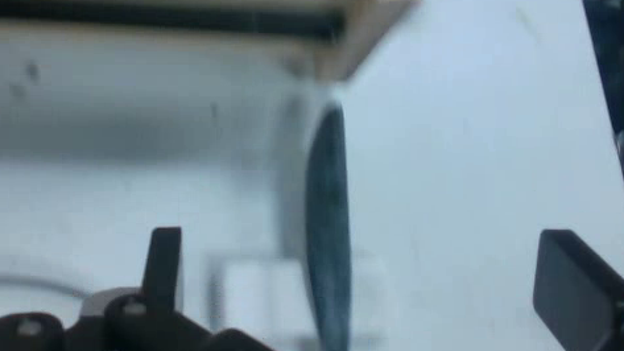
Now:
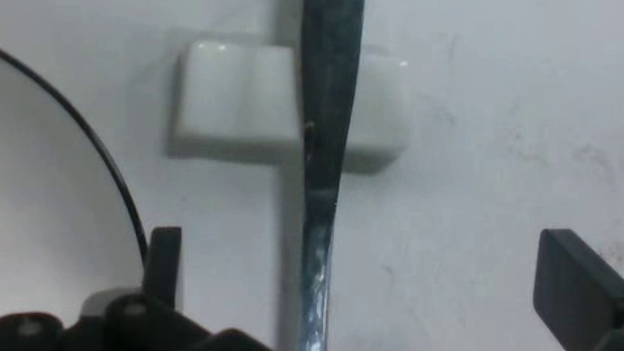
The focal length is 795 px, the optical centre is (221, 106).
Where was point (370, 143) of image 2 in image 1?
[367, 328]
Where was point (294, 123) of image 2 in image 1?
[310, 319]
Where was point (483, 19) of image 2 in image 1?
[433, 220]
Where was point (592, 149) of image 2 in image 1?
[527, 312]
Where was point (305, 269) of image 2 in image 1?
out of view
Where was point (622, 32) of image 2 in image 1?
[533, 220]
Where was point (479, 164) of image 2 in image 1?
[447, 334]
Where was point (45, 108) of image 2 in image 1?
hidden
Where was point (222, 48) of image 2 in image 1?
[248, 268]
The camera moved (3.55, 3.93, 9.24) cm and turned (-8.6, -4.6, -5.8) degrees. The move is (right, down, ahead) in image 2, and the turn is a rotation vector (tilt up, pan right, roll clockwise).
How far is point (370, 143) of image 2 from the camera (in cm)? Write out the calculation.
Match in image 1: (367, 328)
Lens distortion: small
Without the rotation = (367, 328) rotated by (8.6, 4.6, 5.8) degrees = (411, 223)
Shift in y = 223 - 143 = 80 px
Pixels from centre = 223 - 106 = 117 px
Depth = (focal length · move down - pixels from centre · move ahead) / shift = (795 · 3.93 - 117 · 9.24) / 80 = (3124.35 - 1081.08) / 80 = 2043.27 / 80 = 25.5 cm
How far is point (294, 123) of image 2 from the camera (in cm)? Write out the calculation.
Match in image 1: (310, 319)
Lens distortion: small
Without the rotation = (310, 319) rotated by (8.6, 4.6, 5.8) degrees = (356, 208)
Shift in y = 208 - 123 = 85 px
Pixels from centre = 208 - 106 = 102 px
Depth = (focal length · move down - pixels from centre · move ahead) / shift = (795 · 3.93 - 102 · 9.24) / 85 = (3124.35 - 942.48) / 85 = 2181.87 / 85 = 25.7 cm
